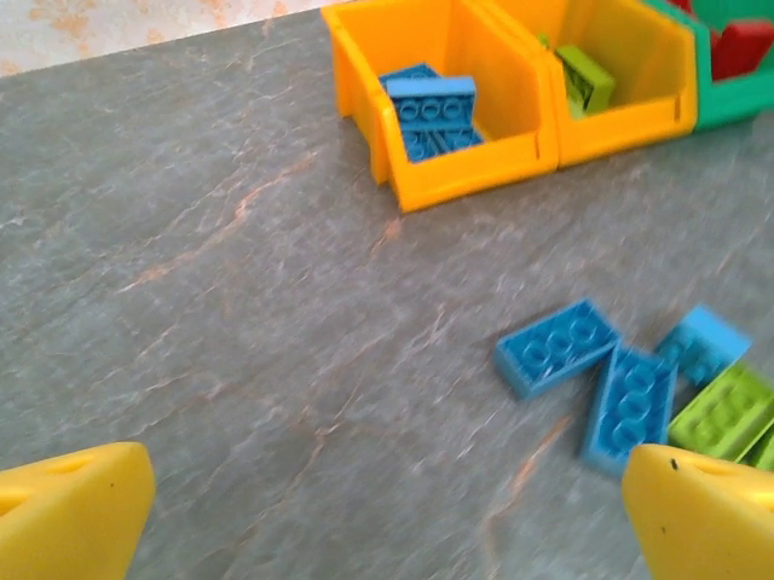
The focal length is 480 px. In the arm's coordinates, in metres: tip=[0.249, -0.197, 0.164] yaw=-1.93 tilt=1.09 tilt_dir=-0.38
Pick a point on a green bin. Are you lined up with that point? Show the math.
Green bin: pixel (727, 110)
Where the gripper would land, going straight down: (383, 567)
Gap right in the picture ≈ 0.265 m
Gap up in the picture ≈ 0.300 m
Picture right, in the arm's axes = (cos(yaw), sin(yaw)) = (cos(-1.93), sin(-1.93)) = (-0.352, -0.936)
Picture up, in the arm's axes = (-sin(yaw), cos(yaw)) = (0.936, -0.352)
Move = gap right × picture right + gap up × picture up = 0.265 × (-0.352, -0.936) + 0.300 × (0.936, -0.352) = (0.188, -0.354) m
New position = tip + move = (0.249, -0.197) + (0.188, -0.354) = (0.437, -0.551) m
Distance to move = √(0.188² + (-0.354)²) = 0.401 m
Lined up (within 0.02 m)? 0.401 ≥ 0.02, so no
